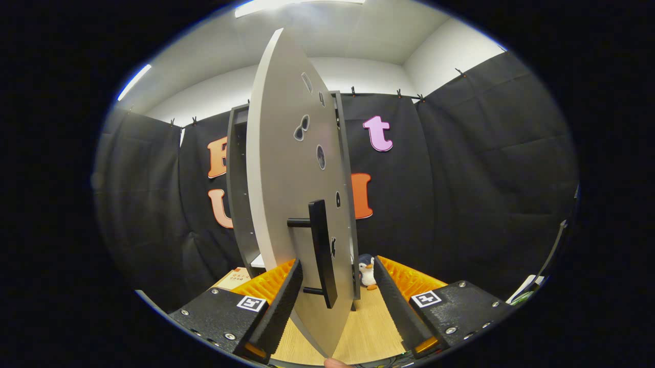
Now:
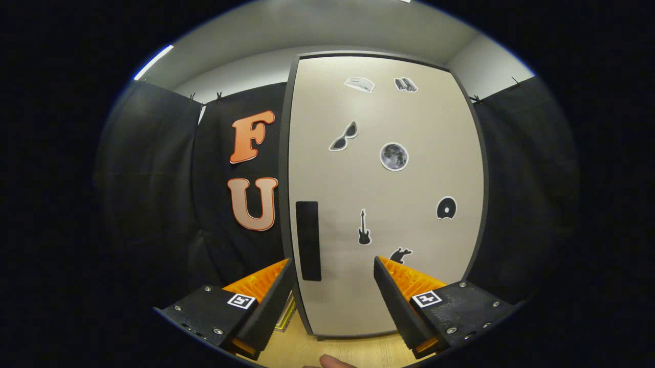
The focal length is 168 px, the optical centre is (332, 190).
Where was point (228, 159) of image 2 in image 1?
[207, 174]
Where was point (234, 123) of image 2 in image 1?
[208, 145]
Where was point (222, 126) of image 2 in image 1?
[199, 146]
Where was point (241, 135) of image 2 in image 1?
[215, 154]
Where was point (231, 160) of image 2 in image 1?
[209, 176]
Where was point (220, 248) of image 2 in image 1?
[207, 246]
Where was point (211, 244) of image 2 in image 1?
[200, 243]
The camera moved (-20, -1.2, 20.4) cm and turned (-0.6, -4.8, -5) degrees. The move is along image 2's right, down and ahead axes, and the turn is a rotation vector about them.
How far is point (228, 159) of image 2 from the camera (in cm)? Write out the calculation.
Same point in image 1: (207, 174)
Lens distortion: too large to triangulate
Estimated depth ≈ 75.5 cm
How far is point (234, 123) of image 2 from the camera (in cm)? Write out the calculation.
Same point in image 1: (208, 145)
Lens distortion: too large to triangulate
Estimated depth ≈ 76.2 cm
